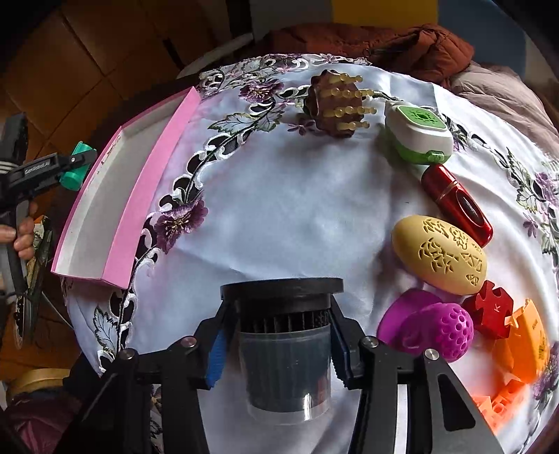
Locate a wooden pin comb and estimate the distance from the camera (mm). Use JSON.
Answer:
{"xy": [335, 104], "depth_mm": 139}

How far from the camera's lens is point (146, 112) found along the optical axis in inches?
10.69

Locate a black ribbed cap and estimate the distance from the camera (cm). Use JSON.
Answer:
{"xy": [285, 366], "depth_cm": 7.5}

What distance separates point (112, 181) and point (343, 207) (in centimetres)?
32.3

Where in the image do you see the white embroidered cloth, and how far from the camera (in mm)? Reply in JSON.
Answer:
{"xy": [279, 209], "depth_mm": 152}

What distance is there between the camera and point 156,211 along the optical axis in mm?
184

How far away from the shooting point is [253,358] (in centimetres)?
8.1

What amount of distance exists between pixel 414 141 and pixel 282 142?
0.370ft

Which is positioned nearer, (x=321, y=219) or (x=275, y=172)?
(x=321, y=219)

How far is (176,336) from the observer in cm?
12.9

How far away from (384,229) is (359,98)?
111 millimetres

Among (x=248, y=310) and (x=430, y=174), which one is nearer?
(x=248, y=310)

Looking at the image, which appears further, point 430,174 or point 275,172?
point 275,172

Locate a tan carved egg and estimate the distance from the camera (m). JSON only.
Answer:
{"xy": [438, 256], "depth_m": 0.095}

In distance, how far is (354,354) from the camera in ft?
0.237

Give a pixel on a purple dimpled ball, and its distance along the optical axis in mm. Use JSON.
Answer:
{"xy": [444, 331], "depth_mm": 67}

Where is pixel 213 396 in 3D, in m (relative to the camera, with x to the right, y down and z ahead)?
(-0.041, 0.098, 0.108)

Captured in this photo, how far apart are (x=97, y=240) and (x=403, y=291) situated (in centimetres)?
31.5

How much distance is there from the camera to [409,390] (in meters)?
0.057

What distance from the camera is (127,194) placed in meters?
0.212

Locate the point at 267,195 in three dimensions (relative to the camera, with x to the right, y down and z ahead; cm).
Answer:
(-0.8, -3.7, 15.9)

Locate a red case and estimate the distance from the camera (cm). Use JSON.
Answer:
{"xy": [458, 202], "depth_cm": 10.8}

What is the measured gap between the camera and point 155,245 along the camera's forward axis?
0.568ft
